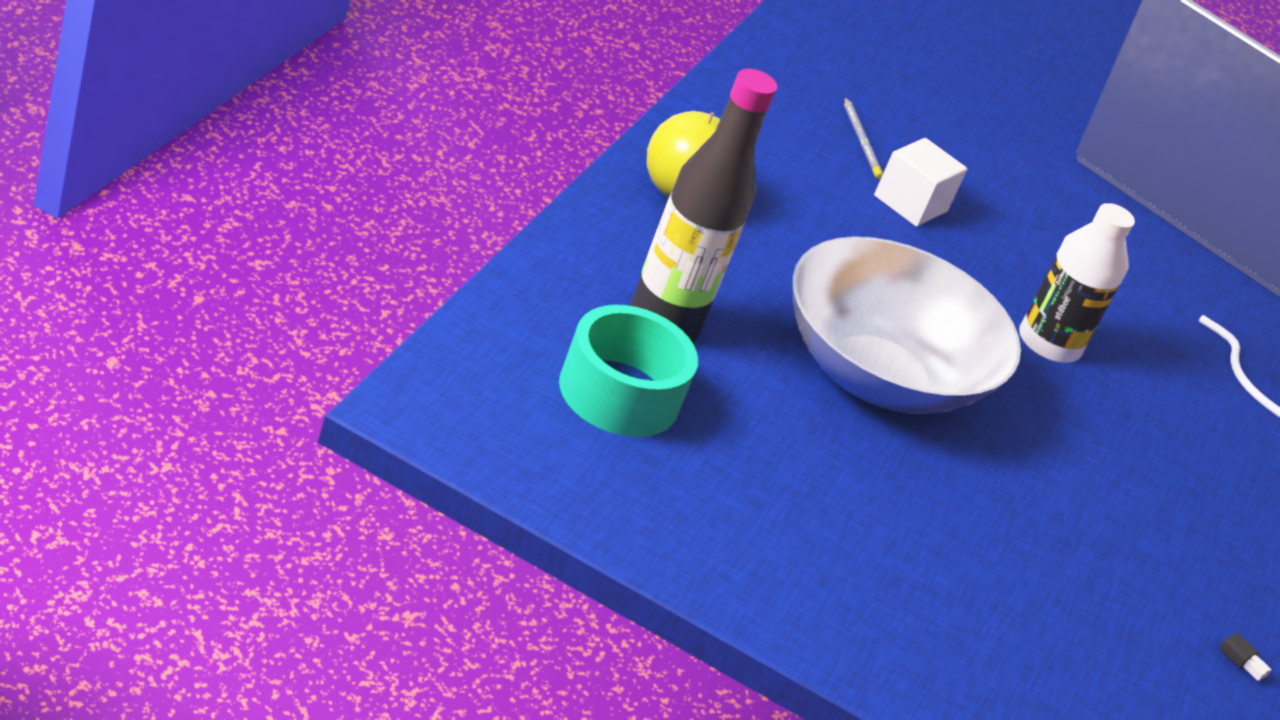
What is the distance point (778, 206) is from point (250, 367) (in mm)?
837

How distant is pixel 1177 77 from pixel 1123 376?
31.2 centimetres

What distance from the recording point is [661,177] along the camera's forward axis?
189.3cm

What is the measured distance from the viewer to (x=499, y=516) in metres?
1.573

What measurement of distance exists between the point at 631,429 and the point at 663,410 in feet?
0.090

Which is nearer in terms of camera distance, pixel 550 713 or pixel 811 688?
pixel 811 688

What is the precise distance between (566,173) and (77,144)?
2.302ft

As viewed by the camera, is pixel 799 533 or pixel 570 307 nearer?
pixel 799 533

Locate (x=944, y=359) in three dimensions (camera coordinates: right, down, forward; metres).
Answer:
(0.247, 0.000, 1.847)

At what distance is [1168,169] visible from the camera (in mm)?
2113

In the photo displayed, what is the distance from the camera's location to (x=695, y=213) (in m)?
1.696

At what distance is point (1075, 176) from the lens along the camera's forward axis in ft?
7.081

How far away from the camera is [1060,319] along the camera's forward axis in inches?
74.32

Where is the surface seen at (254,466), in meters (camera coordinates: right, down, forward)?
(-0.416, 0.115, 2.455)

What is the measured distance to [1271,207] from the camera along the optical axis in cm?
205.7

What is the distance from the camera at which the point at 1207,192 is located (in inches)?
82.51

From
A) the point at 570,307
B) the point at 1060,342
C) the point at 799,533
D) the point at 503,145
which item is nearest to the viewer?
the point at 799,533

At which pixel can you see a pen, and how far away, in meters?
(863,139), 2.082 meters
